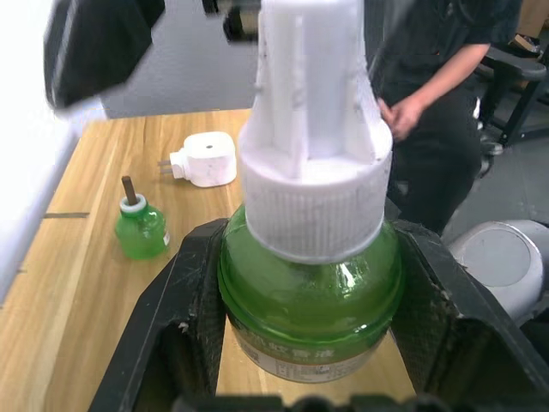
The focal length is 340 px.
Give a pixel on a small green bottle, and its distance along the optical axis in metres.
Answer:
[141, 228], 0.276 metres

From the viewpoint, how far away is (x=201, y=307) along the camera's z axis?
0.060 meters

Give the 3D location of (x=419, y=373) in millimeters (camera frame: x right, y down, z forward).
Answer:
(30, 35, 69)

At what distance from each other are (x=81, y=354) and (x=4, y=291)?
11.1 centimetres

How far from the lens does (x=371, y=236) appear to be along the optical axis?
62 mm

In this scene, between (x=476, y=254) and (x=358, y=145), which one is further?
(x=476, y=254)

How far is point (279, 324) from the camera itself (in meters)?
0.065

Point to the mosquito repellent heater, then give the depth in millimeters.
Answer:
(205, 159), 345 millimeters

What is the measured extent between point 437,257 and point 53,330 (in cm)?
26.3

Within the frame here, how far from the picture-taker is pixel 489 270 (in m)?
0.289

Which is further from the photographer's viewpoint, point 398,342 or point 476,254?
point 476,254

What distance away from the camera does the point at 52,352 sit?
0.725 ft

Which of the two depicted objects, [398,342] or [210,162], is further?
[210,162]

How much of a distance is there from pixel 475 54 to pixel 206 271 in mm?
1068

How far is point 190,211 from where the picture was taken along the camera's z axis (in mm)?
331

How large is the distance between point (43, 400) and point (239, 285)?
21.2 cm

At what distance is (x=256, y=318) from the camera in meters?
0.066

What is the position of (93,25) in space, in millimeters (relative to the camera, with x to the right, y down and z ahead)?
(-48, -47, 87)

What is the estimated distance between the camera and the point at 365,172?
0.055 m
